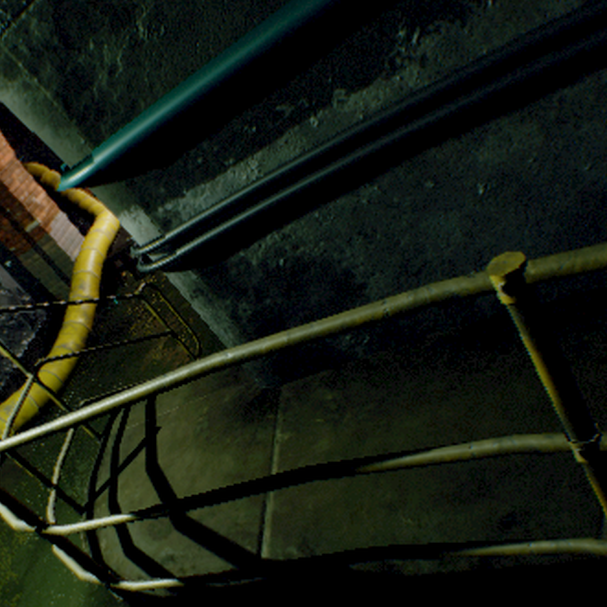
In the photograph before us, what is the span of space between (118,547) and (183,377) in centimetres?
205

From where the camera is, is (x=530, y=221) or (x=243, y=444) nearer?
(x=530, y=221)

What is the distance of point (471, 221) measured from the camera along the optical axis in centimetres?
278

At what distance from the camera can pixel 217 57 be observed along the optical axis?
2.35 metres

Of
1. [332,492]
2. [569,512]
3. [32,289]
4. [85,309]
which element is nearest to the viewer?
[569,512]

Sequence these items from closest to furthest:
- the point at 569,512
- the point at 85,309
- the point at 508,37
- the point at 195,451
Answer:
the point at 569,512
the point at 508,37
the point at 195,451
the point at 85,309

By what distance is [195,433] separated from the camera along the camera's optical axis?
359 cm

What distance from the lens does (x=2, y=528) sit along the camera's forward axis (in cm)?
550

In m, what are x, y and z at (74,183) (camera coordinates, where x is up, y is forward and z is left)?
(0.55, 2.65, 1.06)

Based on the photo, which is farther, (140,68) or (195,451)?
(195,451)

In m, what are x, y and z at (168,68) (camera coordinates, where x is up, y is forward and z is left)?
(0.94, 2.47, 0.57)

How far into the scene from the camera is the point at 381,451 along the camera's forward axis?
2.72 m

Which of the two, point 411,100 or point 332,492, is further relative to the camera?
point 332,492

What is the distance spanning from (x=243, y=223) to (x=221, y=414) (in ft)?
4.43

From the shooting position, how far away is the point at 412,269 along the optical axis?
2.98 metres

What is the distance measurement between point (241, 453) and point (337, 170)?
1574mm

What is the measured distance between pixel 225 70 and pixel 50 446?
217 inches

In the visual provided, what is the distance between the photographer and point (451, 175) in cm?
266

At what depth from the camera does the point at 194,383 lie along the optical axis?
4.08m

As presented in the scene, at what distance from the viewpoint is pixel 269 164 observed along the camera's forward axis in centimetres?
271

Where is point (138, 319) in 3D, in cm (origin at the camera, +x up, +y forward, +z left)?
(-24, 834, 242)

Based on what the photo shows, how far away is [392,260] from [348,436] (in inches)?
34.2

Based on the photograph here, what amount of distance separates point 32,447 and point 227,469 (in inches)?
176
